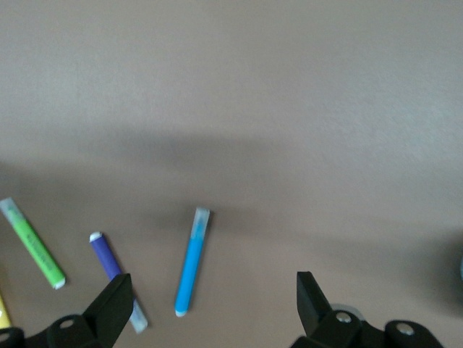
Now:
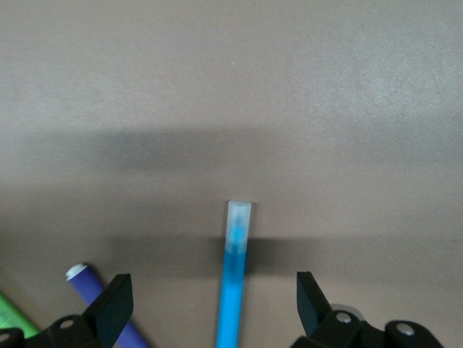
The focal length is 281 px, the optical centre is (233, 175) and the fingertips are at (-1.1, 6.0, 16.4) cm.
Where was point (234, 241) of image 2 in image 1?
[196, 233]
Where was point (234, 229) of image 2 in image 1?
[197, 225]
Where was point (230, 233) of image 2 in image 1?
[194, 227]
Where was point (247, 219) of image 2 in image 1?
[206, 220]
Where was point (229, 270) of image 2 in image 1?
[191, 249]
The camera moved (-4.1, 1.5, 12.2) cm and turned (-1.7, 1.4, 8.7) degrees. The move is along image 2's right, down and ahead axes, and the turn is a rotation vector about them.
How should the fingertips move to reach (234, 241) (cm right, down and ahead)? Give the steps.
Same point in image 1: (196, 233)
Lens distortion: small
Without the rotation = (196, 233) rotated by (1.7, -1.4, -8.7) degrees = (198, 230)
Parallax in x = 198 - 234 = -36 px
Pixels from centre = 198 - 233 = -35 px
Depth = (focal length · move right - pixels from centre · move ahead) / parallax = (281 · (-4.1) - (-35) · 12.2) / (-36) = (-1152.1 - (-427)) / (-36) = -725.1 / (-36) = 20.1 cm
Right of the camera = (x - centre x) · depth / focal length = (234 - 233) · 20.1 / 281 = 0.1 cm
Down from the camera = (y - centre y) · depth / focal length = (241 - 175) · 20.1 / 281 = 4.7 cm
From the fingertips = (right, down, depth) - fingertips = (0.1, 4.7, 20.1) - (-1.1, 6.0, 16.4) = (1.2, -1.3, 3.7) cm
Between the fingers? no
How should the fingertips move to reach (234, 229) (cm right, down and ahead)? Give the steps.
Same point in image 1: (197, 225)
Lens distortion: small
Without the rotation = (197, 225) rotated by (1.7, -1.4, -8.7) degrees = (198, 222)
Parallax in x = 198 - 234 = -36 px
Pixels from centre = 198 - 233 = -35 px
Depth = (focal length · move right - pixels from centre · move ahead) / parallax = (281 · (-4.1) - (-35) · 12.2) / (-36) = (-1152.1 - (-427)) / (-36) = -725.1 / (-36) = 20.1 cm
Right of the camera = (x - centre x) · depth / focal length = (234 - 233) · 20.1 / 281 = 0.1 cm
Down from the camera = (y - centre y) · depth / focal length = (229 - 175) · 20.1 / 281 = 3.9 cm
From the fingertips = (right, down, depth) - fingertips = (0.1, 3.9, 20.1) - (-1.1, 6.0, 16.4) = (1.2, -2.1, 3.7) cm
Between the fingers? no
